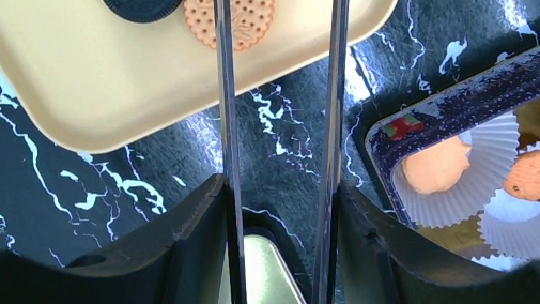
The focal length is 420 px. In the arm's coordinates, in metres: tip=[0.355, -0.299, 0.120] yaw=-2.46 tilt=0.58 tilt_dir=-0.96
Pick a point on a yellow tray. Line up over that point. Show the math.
Yellow tray: pixel (74, 76)
Going straight down, the gripper lands at: (276, 113)
Gap right in the picture ≈ -0.117 m
Gap up in the picture ≈ 0.023 m
Picture right, in the arm's axes = (cos(yaw), sin(yaw)) = (cos(-2.46), sin(-2.46)) = (-0.777, -0.630)
Picture up, in the arm's axes = (-sin(yaw), cos(yaw)) = (0.630, -0.777)
Move = gap right * picture right + gap up * picture up = -0.117 * (-0.777, -0.630) + 0.023 * (0.630, -0.777) = (0.105, 0.056) m
Target = tip + move = (0.355, -0.299) + (0.105, 0.056) = (0.460, -0.243) m
Distance to move = sqrt(0.105^2 + 0.056^2) = 0.119 m
Already lined up (within 0.02 m)? 0.119 >= 0.02, so no
